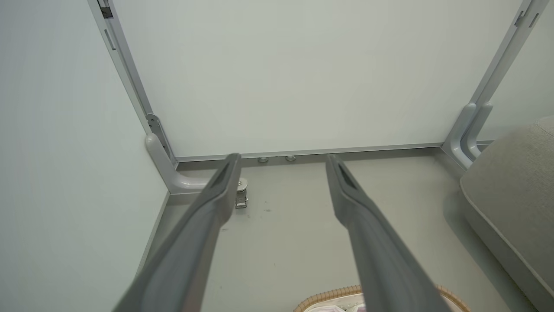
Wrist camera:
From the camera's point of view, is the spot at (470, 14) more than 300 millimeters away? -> Yes.
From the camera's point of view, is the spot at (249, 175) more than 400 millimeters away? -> Yes.
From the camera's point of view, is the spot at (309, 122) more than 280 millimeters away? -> Yes.
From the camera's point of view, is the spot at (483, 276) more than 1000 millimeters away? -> No.
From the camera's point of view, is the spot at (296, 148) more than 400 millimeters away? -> Yes.
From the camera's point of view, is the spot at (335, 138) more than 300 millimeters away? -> Yes.
